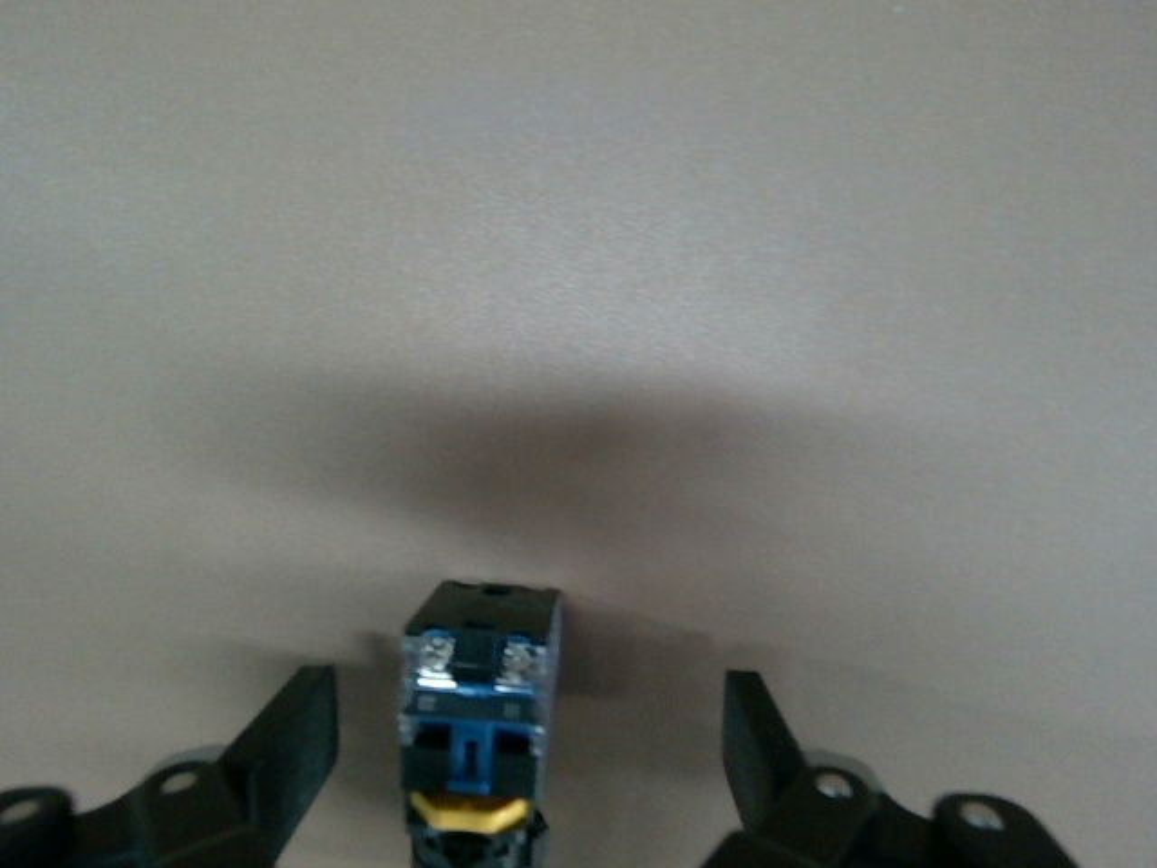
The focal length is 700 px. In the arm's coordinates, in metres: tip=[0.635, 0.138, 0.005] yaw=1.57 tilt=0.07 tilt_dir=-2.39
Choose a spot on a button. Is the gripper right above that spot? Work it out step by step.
Button: at (472, 698)
Going straight down, the gripper lands at: (536, 691)
Gap right in the picture ≈ -0.010 m
Gap up in the picture ≈ 0.009 m
Picture right, in the arm's axes = (cos(yaw), sin(yaw)) = (cos(1.57), sin(1.57)) = (0.001, 1.000)
Picture up, in the arm's axes = (-sin(yaw), cos(yaw)) = (-1.000, 0.001)
Move = gap right * picture right + gap up * picture up = -0.010 * (0.001, 1.000) + 0.009 * (-1.000, 0.001) = (-0.009, -0.010) m
Goal = tip + move = (0.635, 0.138) + (-0.009, -0.010) = (0.626, 0.128) m
Distance to move = sqrt((-0.009)^2 + (-0.010)^2) = 0.013 m
Lined up (within 0.02 m)? 0.013 < 0.02, so yes
